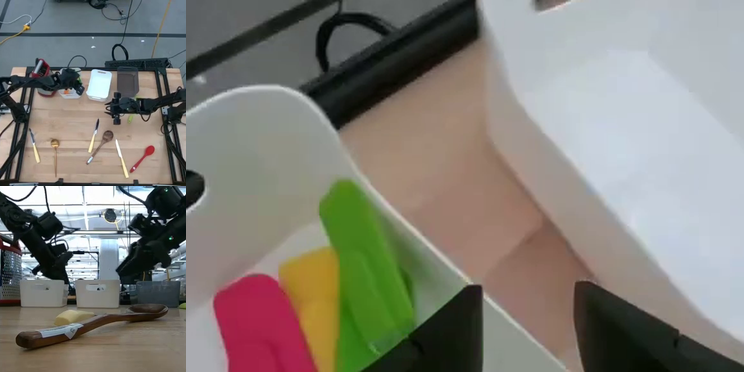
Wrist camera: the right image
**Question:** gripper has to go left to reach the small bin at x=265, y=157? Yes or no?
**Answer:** Yes

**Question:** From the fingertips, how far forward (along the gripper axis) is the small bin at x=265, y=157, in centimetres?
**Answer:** 4.9

